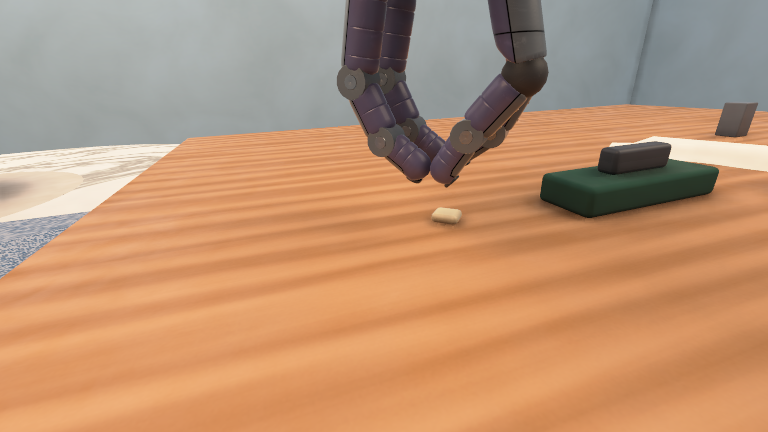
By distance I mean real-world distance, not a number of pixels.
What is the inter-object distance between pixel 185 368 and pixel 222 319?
31mm

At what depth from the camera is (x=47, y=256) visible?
238 mm

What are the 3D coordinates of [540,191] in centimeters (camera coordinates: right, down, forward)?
(15.5, -2.4, 33.3)

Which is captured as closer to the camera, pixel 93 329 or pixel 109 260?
pixel 93 329

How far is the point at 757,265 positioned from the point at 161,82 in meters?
1.689

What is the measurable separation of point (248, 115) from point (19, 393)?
4.981ft

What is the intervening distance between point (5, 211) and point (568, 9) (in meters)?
2.311

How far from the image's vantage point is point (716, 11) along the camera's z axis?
171.9 centimetres

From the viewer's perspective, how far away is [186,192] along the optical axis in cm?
37.2

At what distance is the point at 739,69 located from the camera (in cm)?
167.1

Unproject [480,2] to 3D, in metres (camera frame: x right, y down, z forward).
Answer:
(0.474, -1.049, 1.649)

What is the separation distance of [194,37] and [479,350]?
161.4 cm

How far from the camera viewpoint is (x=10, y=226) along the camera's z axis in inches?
12.26

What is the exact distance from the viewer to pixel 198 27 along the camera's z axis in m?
1.319

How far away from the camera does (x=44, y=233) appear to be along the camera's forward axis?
0.961 feet

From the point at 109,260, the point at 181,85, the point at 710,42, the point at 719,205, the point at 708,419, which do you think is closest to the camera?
the point at 708,419

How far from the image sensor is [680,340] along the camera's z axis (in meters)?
0.143

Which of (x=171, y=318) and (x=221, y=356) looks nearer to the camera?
(x=221, y=356)

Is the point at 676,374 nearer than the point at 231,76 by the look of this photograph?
Yes

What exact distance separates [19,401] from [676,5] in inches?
109.59

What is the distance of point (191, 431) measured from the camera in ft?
0.371

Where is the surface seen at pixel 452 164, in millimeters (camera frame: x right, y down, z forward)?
(41, -31, 201)

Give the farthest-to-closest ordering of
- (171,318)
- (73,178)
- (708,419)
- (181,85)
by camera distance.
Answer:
1. (181,85)
2. (73,178)
3. (171,318)
4. (708,419)
